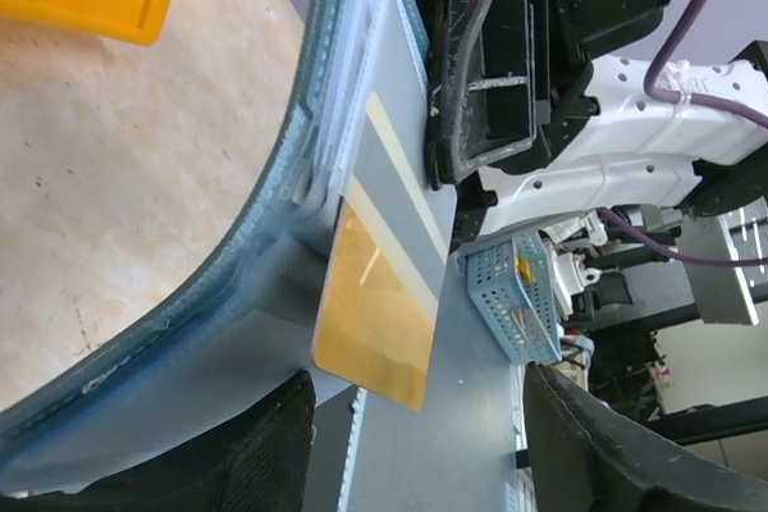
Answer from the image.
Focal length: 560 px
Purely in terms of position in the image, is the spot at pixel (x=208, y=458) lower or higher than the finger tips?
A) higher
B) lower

B)

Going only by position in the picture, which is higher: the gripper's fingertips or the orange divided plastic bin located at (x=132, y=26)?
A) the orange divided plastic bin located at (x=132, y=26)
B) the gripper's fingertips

A)

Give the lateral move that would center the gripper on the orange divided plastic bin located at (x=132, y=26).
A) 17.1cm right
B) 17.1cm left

B)

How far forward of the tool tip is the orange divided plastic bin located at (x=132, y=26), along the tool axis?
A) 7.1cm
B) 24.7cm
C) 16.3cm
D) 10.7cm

B)

